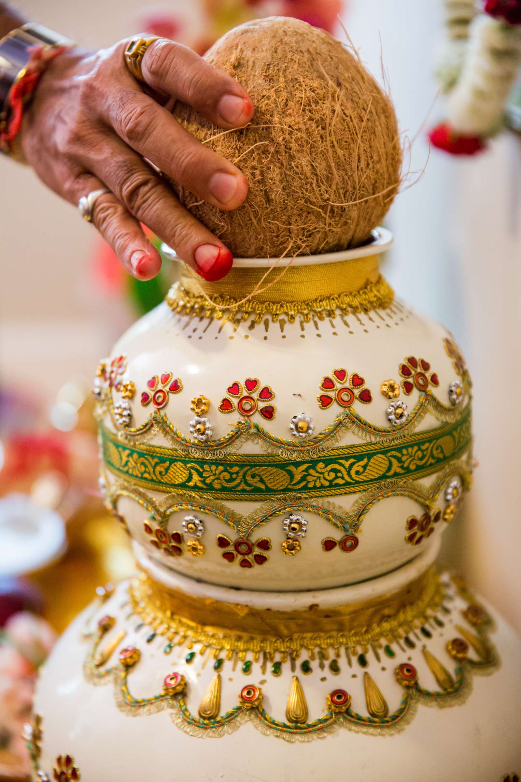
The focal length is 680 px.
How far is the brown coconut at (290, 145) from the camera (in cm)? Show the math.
Endpoints: (287, 18), (287, 256)
Real span ≈ 17.0 cm
Span in the image = 256 - 18 = 238 px
Depth = focal length · real span / span in the image = 680 · 17.0 / 238 = 48.6 cm
